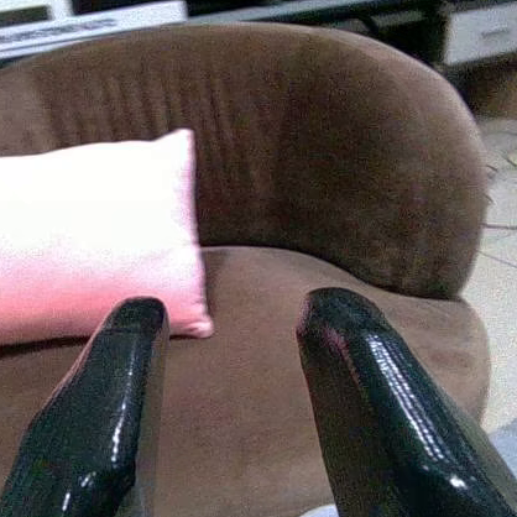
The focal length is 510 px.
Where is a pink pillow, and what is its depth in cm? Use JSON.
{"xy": [15, 249], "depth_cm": 58.8}
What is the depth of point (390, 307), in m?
0.657
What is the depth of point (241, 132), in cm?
82.6
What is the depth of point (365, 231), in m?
0.696
